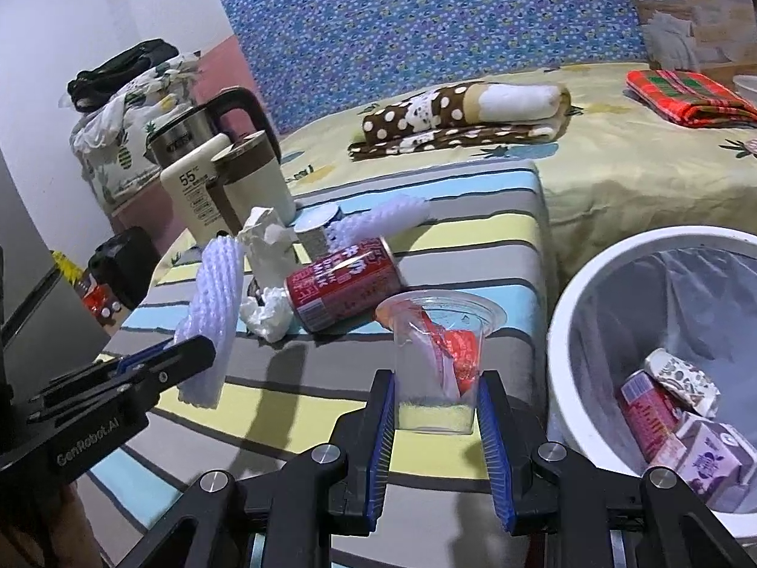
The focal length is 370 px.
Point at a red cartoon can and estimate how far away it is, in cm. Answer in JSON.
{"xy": [349, 280], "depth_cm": 26.7}
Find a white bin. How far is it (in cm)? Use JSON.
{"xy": [721, 297], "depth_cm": 25.5}
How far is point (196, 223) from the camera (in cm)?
48.6
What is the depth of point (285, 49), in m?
1.28
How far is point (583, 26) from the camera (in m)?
1.06
